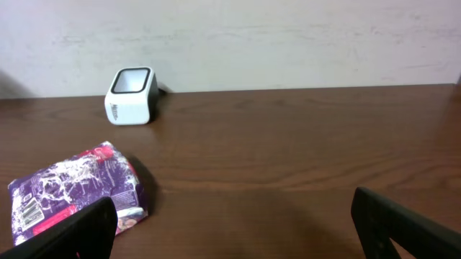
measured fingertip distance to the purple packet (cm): 22
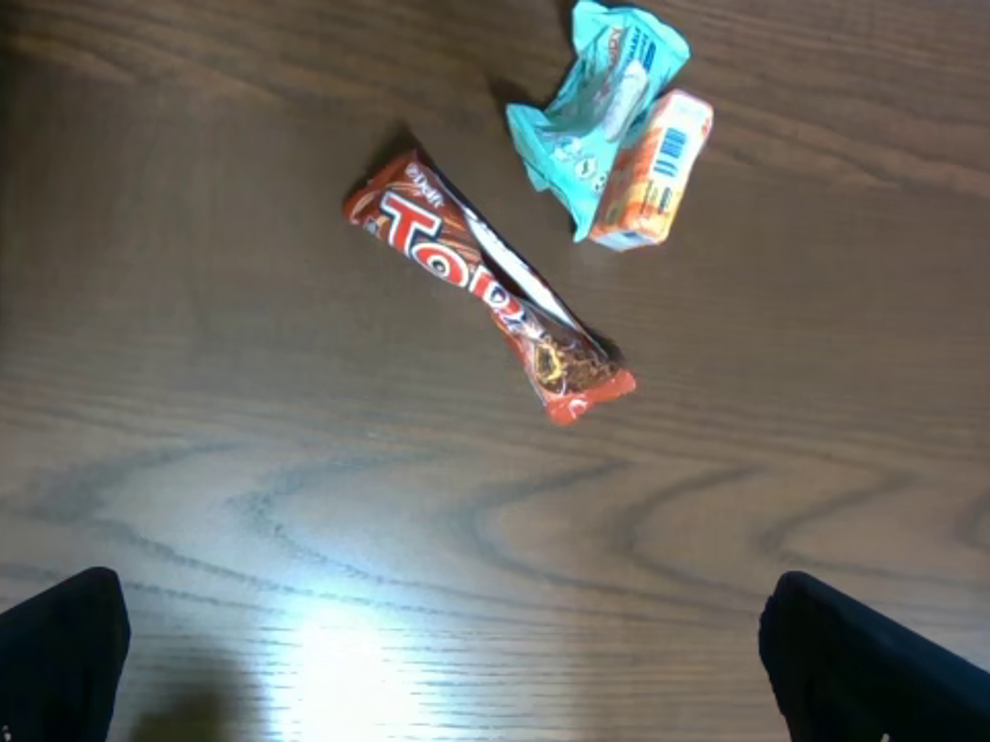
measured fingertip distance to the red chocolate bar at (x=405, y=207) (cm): 26
